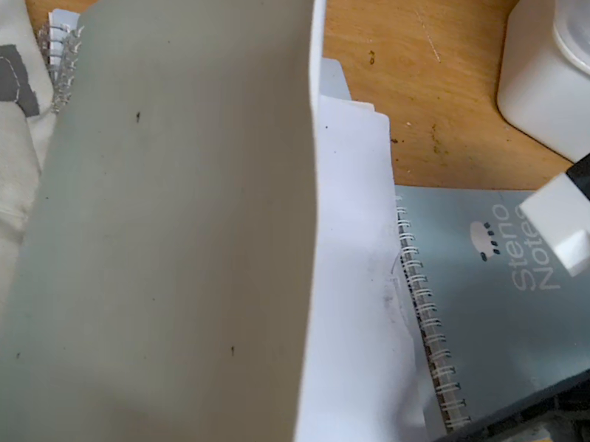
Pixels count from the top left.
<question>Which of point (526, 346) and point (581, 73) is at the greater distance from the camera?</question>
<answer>Point (581, 73) lies farther out.</answer>
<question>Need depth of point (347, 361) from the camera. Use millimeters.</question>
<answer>252 millimeters.</answer>
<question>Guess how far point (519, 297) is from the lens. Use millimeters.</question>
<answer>I'd estimate 319 millimeters.</answer>
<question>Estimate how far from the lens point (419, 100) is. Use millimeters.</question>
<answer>Estimated at 372 millimeters.</answer>
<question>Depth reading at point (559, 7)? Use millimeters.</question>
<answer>It's about 357 millimeters away.</answer>
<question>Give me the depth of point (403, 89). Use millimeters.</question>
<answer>About 371 millimeters from the camera.</answer>
